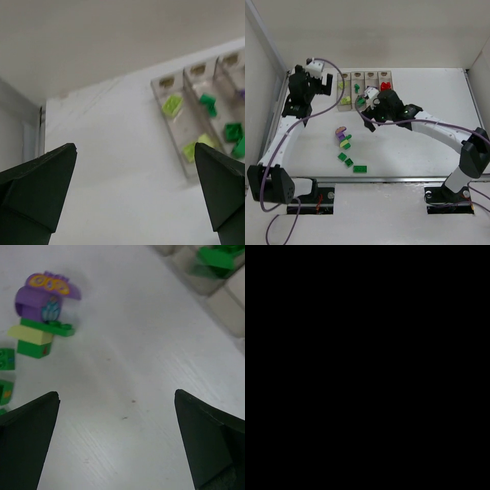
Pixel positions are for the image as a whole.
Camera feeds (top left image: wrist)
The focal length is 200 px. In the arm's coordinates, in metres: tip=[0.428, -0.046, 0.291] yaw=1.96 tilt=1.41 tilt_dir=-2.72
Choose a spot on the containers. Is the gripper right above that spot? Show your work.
Containers: pixel (187, 163)
Going straight down, the gripper lands at: (171, 202)
Error right in the picture ≈ 0.040 m
Error up in the picture ≈ 0.077 m
Picture right, in the arm's axes = (cos(yaw), sin(yaw)) = (cos(1.96), sin(1.96)) = (-0.379, 0.925)
Picture up, in the arm's axes = (-sin(yaw), cos(yaw)) = (-0.925, -0.379)
Move = error right * picture right + error up * picture up = 0.040 * (-0.379, 0.925) + 0.077 * (-0.925, -0.379) = (-0.086, 0.008) m
New position = tip + move = (0.428, -0.046) + (-0.086, 0.008) = (0.342, -0.038) m
Distance to move = sqrt((-0.086)^2 + 0.008^2) = 0.086 m
Lined up (within 0.02 m)? 0.086 >= 0.02, so no
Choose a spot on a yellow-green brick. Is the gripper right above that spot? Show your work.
Yellow-green brick: pixel (172, 105)
Going straight down, the gripper lands at: (171, 202)
Error right in the picture ≈ 0.021 m
Error up in the picture ≈ 0.207 m
Picture right, in the arm's axes = (cos(yaw), sin(yaw)) = (cos(1.96), sin(1.96)) = (-0.379, 0.925)
Picture up, in the arm's axes = (-sin(yaw), cos(yaw)) = (-0.925, -0.379)
Move = error right * picture right + error up * picture up = 0.021 * (-0.379, 0.925) + 0.207 * (-0.925, -0.379) = (-0.199, -0.059) m
New position = tip + move = (0.428, -0.046) + (-0.199, -0.059) = (0.229, -0.105) m
Distance to move = sqrt((-0.199)^2 + (-0.059)^2) = 0.208 m
Lined up (within 0.02 m)? 0.208 >= 0.02, so no
